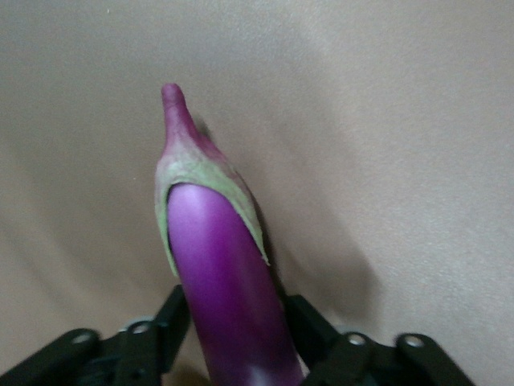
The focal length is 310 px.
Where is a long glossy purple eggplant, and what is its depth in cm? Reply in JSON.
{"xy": [211, 235], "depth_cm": 10.4}
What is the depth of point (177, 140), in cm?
10.7
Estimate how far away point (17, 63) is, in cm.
15.6
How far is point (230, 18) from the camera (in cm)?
13.3
